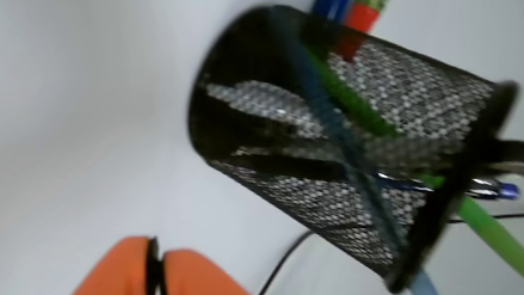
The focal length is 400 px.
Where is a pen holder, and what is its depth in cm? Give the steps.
Location: (425, 121)
Endpoints: (217, 41), (462, 193)
Size in the image = √((462 − 217)² + (193 − 41)²) = 288 px
Real size ≈ 10.4 cm
Depth = focal length × real size / size in the image = 400 × 10.4 / 288 = 14.4 cm
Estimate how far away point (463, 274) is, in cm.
64.7
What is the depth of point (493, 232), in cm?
13.8
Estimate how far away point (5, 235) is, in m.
0.13
